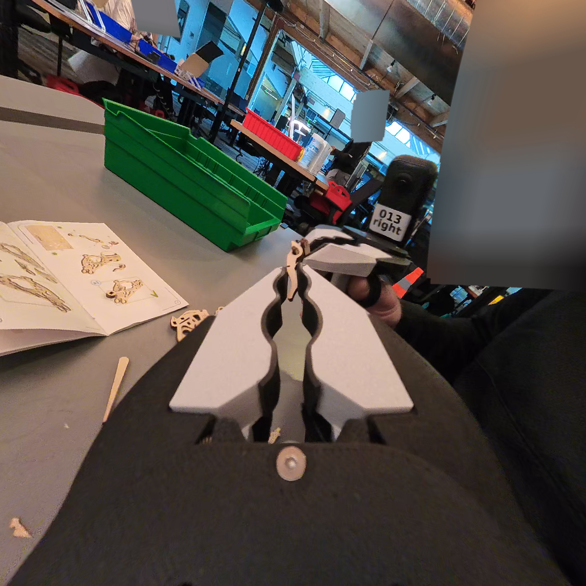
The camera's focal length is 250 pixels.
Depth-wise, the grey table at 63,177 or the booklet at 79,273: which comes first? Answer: the booklet
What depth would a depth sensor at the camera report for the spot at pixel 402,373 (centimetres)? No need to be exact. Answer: roughly 7 cm
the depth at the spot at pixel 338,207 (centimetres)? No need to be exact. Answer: roughly 214 cm
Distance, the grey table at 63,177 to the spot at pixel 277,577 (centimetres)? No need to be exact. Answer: roughly 49 cm
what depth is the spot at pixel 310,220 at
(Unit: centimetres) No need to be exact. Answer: roughly 241 cm
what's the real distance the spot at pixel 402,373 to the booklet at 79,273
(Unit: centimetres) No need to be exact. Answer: roughly 30 cm
